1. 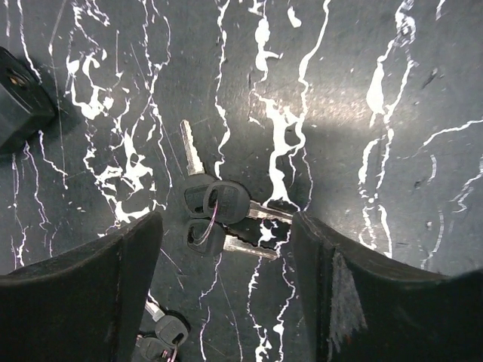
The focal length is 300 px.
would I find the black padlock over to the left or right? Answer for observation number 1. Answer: Left.
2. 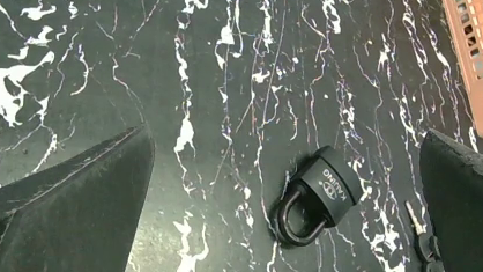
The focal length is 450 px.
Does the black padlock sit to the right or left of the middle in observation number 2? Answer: Right.
